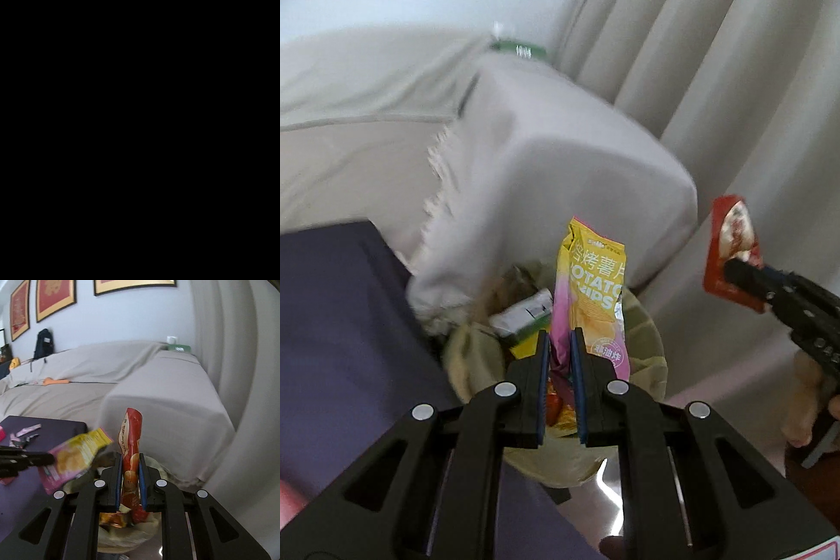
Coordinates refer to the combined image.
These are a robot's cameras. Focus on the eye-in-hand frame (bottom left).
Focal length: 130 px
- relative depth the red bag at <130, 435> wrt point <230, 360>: -0.108 m
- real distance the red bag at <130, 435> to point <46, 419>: 0.525 m
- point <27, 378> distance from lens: 1.178 m
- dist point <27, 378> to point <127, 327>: 1.370 m
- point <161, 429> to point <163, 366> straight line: 0.277 m
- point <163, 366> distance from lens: 0.454 m
